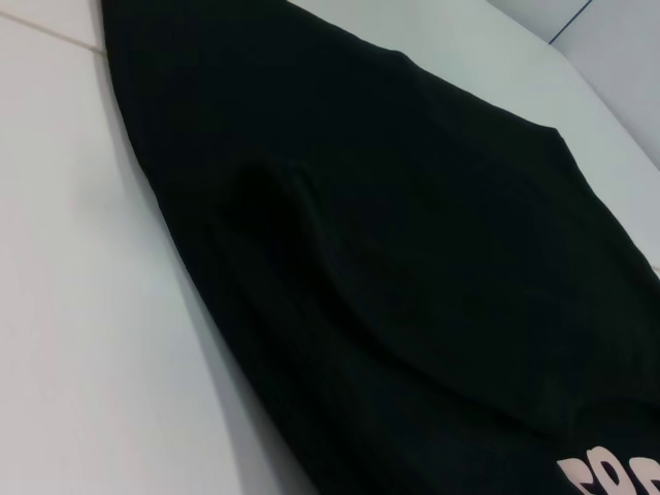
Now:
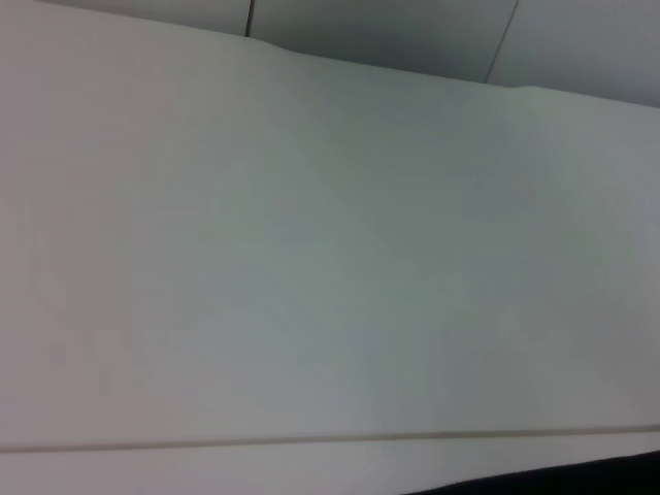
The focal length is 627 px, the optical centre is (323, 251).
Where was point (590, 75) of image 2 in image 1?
out of view
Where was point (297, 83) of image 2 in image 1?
out of view
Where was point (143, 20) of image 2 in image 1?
out of view
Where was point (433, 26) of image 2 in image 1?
out of view
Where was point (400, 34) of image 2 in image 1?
out of view
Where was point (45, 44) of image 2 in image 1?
out of view
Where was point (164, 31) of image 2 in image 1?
out of view
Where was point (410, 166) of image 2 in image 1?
out of view
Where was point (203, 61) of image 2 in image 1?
out of view
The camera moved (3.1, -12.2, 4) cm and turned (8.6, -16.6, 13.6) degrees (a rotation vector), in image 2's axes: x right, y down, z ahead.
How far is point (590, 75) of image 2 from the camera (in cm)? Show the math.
In image 1: out of view, so can't triangulate
Depth by eye ≈ 94.4 cm
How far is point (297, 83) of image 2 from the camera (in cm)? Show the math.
In image 1: out of view, so can't triangulate
Depth by eye ≈ 69.5 cm
